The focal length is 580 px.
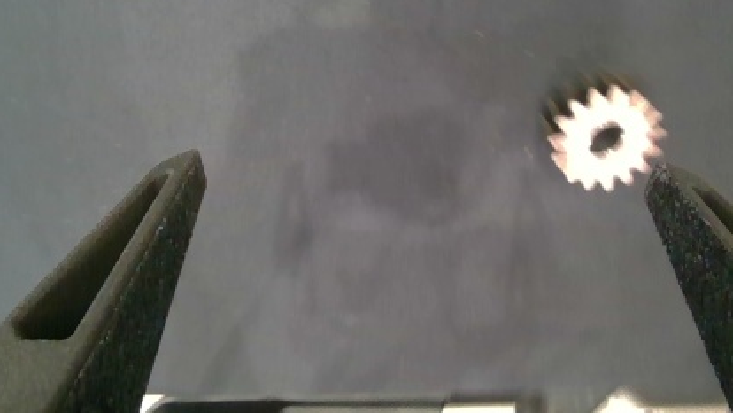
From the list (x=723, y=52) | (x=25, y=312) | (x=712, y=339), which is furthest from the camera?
(x=723, y=52)

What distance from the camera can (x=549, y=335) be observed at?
308 millimetres

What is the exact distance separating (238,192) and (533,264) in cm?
14.7

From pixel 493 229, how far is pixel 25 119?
0.215 m

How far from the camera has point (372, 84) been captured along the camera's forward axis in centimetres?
23.6

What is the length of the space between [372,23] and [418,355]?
0.184m

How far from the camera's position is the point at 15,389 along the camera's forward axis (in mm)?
70

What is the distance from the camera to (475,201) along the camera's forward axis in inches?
10.40

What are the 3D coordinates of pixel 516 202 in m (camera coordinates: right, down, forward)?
(0.069, -0.002, 0.264)

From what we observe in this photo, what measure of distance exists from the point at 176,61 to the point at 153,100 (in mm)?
21

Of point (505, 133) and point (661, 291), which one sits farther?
point (661, 291)

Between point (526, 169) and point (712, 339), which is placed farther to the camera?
point (526, 169)

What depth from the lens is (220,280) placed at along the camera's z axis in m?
0.297

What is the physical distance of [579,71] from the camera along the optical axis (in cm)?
22.8

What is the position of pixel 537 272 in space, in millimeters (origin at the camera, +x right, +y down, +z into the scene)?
(85, 33, 285)

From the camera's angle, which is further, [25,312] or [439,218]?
[439,218]

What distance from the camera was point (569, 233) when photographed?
0.271m

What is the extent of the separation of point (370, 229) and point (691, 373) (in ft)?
0.667

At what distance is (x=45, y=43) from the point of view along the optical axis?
0.759 feet

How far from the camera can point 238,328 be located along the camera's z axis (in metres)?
0.315

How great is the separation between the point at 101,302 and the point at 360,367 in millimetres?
260

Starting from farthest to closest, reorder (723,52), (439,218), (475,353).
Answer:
(475,353) > (439,218) > (723,52)

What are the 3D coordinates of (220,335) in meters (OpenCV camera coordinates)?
(-0.080, 0.071, 0.319)
